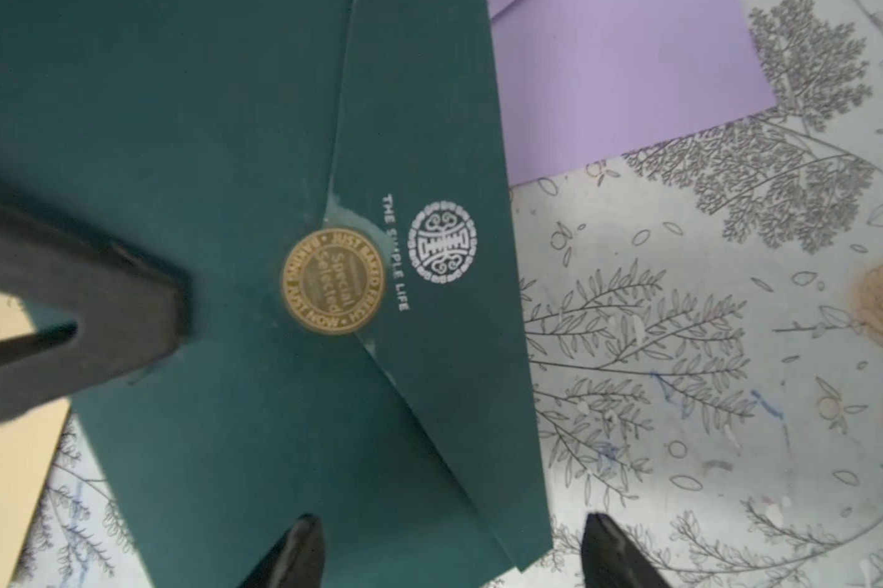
Would turning the camera left swing it away from or toward the dark green paper envelope at (222, 118)? toward
Starting from the centre of the picture, which direction leads away from the dark green paper envelope at (222, 118), right or left? right
Moving at the same steady speed straight from the camera, which could the gripper reach last, the lilac paper envelope at (625, 52) or the dark green paper envelope at (222, 118)? the lilac paper envelope
